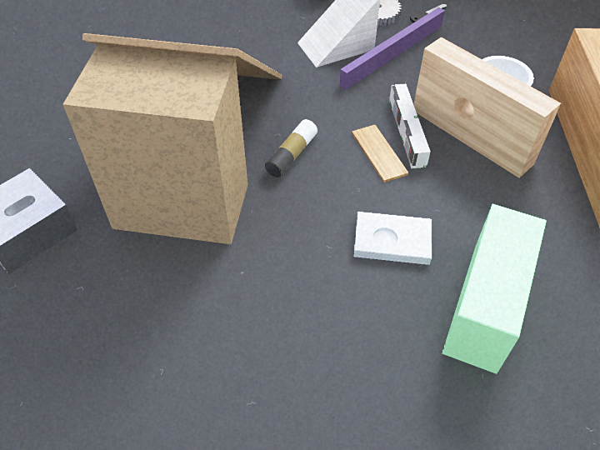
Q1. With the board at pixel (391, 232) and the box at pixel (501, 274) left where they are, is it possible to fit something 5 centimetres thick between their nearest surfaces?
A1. no

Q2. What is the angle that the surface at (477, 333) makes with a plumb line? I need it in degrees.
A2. approx. 0°

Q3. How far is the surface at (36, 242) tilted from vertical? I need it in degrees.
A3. approx. 0°

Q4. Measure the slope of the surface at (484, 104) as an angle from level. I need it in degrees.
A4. approx. 90°

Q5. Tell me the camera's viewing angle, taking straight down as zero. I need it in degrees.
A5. approx. 38°

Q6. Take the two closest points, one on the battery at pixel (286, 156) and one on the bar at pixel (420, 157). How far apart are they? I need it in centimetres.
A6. approx. 8 centimetres

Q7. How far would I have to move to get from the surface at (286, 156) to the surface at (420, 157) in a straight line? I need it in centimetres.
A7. approx. 12 centimetres

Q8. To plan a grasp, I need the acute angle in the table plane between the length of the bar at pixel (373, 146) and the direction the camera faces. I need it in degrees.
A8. approx. 22°

